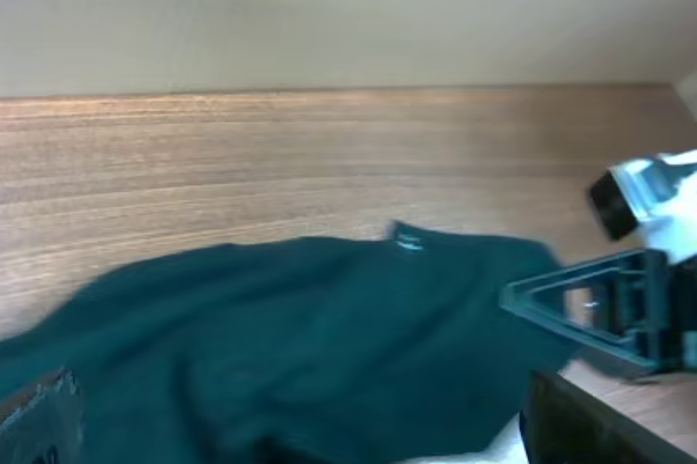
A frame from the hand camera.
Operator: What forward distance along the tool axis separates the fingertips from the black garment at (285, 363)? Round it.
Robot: The black garment at (285, 363): 0.24 metres.
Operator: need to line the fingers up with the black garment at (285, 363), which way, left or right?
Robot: Easy: left.
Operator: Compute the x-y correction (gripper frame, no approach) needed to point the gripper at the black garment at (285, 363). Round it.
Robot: Move the gripper 0.02 metres left and 0.21 metres down.
